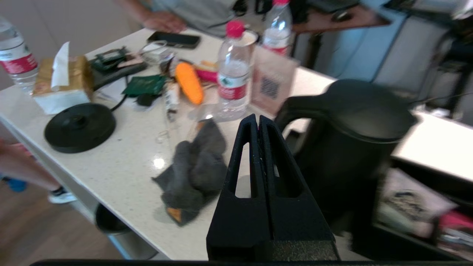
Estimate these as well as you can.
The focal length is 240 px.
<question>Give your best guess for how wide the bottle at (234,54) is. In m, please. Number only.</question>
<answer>0.062</answer>
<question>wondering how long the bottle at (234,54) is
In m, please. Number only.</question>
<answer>0.208</answer>
